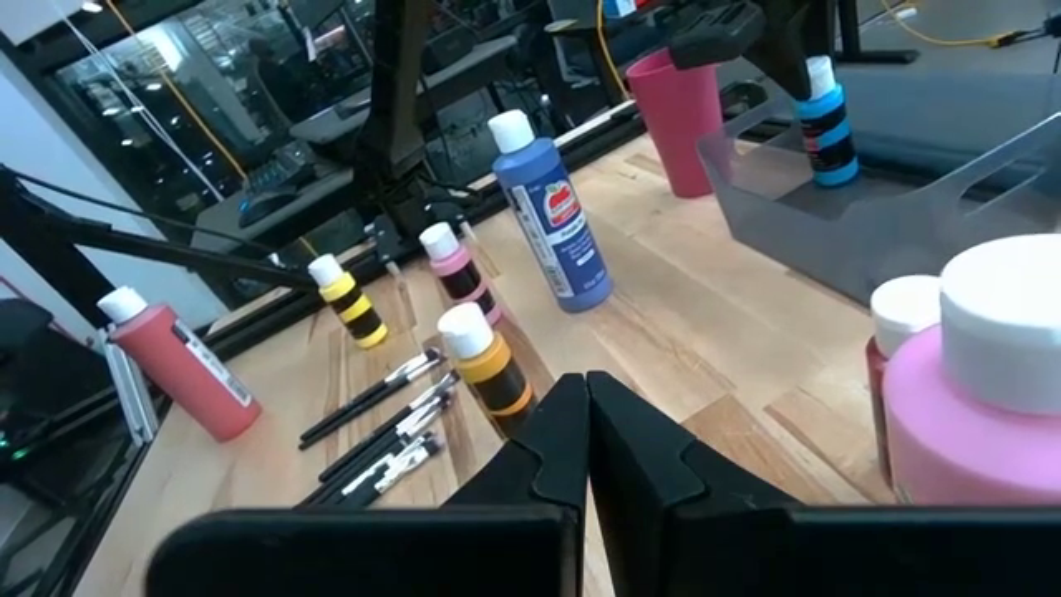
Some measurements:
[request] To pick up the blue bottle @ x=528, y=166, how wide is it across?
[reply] Somewhere near 1.8 in.
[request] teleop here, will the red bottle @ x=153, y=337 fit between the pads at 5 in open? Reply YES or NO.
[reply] YES
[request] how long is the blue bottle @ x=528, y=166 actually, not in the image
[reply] around 6.5 in
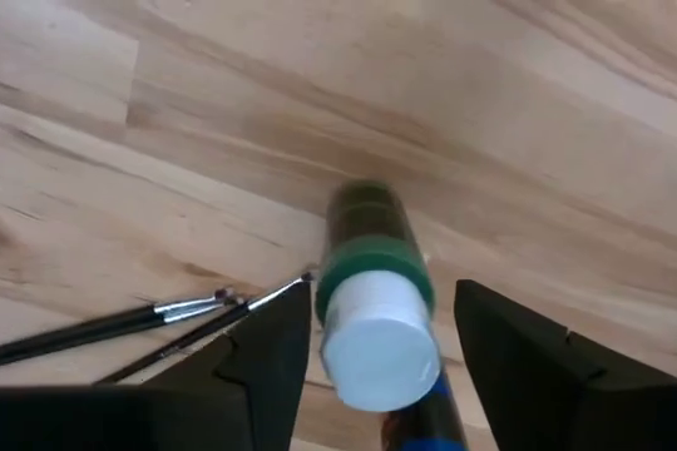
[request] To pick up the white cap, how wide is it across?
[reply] Somewhere near 1.0 in.
